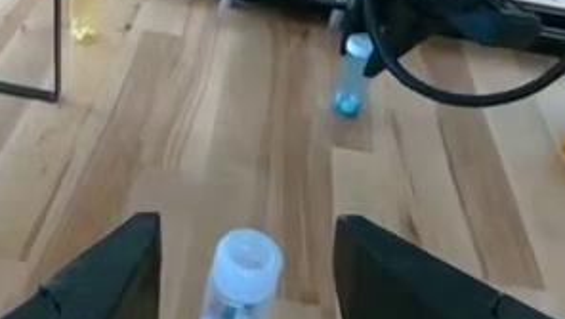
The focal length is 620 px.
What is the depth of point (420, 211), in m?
0.414
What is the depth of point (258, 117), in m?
0.469
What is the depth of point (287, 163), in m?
0.434
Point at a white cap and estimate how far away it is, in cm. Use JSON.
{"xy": [247, 266], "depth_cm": 28.6}
